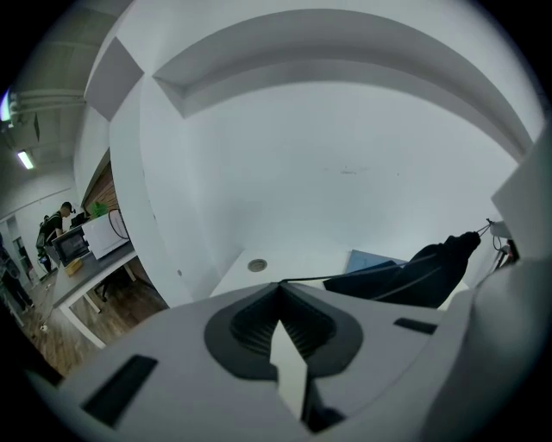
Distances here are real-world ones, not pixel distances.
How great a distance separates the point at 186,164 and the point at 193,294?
503mm

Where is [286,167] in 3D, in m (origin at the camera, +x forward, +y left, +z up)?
(0.361, -0.027, 0.153)

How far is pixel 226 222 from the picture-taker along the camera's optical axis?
0.477m

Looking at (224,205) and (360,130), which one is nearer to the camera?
(360,130)

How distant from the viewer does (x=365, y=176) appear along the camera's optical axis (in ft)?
1.052

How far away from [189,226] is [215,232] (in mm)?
107

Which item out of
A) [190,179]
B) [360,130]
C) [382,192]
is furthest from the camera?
[190,179]

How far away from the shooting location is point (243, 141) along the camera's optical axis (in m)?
0.353

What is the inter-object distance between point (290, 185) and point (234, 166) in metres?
0.191

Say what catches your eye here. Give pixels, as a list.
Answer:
- drawstring [305, 280]
- bag [414, 273]

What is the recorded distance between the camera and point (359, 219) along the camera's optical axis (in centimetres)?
37.1

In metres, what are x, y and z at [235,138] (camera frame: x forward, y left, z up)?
(0.354, 0.132, 0.255)

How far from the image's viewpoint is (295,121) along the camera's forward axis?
0.304 m

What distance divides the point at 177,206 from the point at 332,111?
55.5 cm

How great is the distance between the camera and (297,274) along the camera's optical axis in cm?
36.1

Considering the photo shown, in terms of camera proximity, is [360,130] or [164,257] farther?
[164,257]

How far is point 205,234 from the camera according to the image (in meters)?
0.518

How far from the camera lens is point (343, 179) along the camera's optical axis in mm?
339
